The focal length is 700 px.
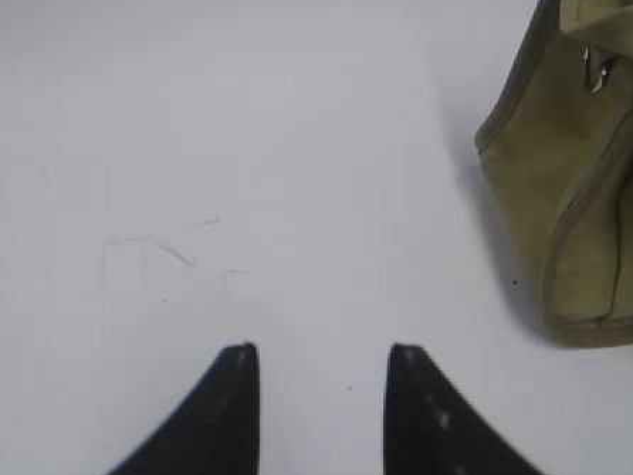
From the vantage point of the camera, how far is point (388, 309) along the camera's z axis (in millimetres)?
416

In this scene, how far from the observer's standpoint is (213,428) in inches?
3.49

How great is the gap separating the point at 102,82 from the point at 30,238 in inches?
6.46

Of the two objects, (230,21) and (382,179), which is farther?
(230,21)

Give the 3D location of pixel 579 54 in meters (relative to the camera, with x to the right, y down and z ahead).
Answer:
(0.127, -0.089, 0.339)

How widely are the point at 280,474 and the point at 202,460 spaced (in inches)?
11.42

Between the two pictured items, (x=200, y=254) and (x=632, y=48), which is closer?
(x=632, y=48)

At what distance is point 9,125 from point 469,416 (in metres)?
0.519

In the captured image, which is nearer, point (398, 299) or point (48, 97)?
point (398, 299)

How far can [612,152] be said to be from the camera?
293mm

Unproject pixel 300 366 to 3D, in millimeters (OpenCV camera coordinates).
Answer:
(-9, 72, 394)

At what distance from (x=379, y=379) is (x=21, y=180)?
291 mm

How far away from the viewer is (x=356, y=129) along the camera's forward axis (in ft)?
1.695

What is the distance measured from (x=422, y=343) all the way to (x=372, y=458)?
7.3 centimetres

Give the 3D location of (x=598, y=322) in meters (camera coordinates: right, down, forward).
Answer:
(0.153, 0.046, 0.387)

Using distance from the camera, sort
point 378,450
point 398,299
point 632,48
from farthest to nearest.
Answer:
point 398,299 > point 378,450 > point 632,48

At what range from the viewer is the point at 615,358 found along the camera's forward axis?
39.1cm

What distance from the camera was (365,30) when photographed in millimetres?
598

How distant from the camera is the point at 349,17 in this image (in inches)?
24.08

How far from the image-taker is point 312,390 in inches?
15.13

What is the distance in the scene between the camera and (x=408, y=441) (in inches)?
3.88

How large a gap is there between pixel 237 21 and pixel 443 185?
10.17 inches

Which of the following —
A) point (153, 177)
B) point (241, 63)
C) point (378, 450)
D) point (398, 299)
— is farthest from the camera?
point (241, 63)
